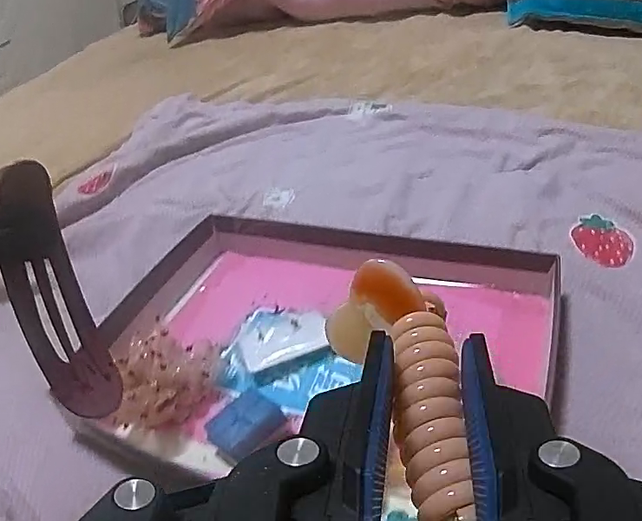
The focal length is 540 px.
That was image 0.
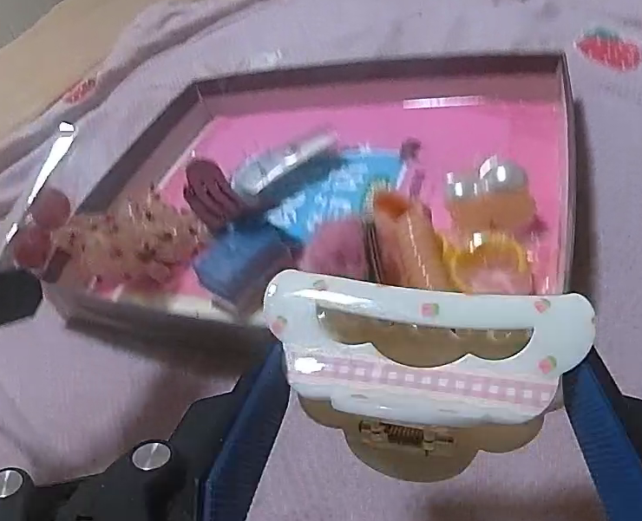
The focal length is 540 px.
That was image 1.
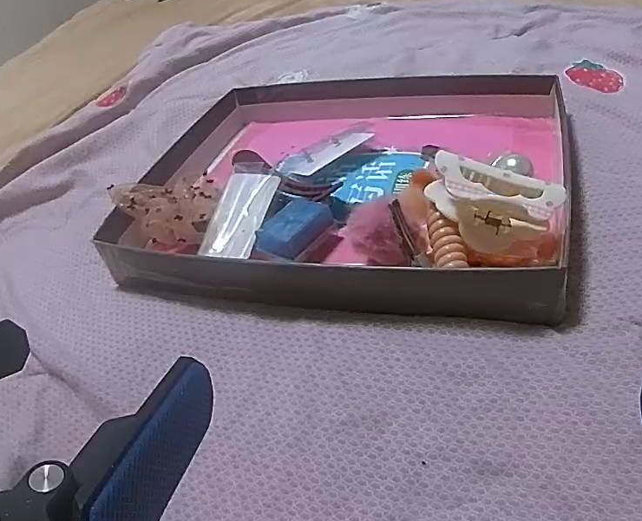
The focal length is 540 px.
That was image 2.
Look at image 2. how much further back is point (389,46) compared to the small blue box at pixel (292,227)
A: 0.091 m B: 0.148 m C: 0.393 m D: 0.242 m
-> D
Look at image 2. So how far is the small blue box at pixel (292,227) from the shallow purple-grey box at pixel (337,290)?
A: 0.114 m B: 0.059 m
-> B
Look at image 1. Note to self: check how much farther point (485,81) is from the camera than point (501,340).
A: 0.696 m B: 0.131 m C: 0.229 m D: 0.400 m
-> C
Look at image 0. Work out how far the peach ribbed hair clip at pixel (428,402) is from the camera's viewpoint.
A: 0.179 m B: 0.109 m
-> B
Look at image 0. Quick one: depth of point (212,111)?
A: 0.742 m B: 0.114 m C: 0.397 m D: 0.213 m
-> A
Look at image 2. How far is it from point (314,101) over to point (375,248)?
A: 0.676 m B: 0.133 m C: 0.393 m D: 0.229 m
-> D
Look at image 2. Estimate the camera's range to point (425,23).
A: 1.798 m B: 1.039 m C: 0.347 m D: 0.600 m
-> D
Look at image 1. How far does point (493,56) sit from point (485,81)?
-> 0.019 m
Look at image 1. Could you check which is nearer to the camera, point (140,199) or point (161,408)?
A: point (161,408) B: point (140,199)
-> A
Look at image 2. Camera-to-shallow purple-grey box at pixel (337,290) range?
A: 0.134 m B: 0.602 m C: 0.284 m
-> C
